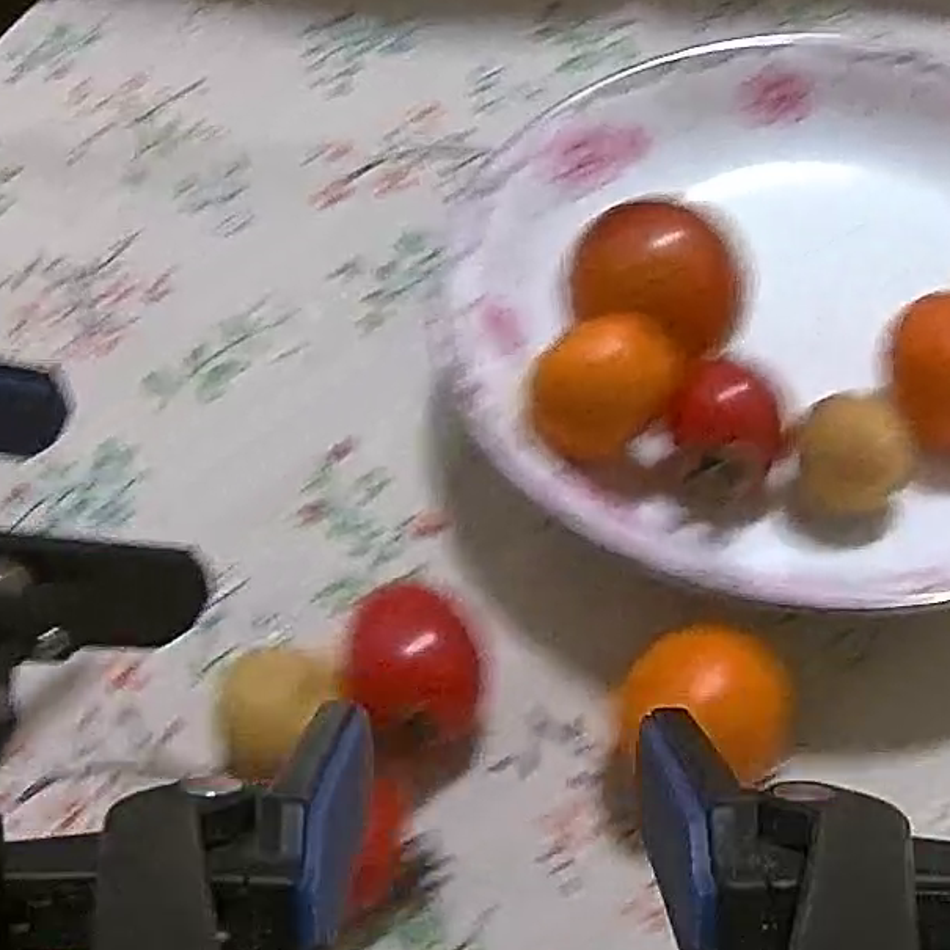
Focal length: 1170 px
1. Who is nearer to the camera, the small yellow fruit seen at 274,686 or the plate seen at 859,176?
small yellow fruit
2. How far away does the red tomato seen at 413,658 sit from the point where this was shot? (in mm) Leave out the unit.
216
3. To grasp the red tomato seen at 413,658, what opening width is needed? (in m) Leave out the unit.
0.027
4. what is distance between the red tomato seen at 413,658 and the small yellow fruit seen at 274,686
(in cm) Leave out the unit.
2.9
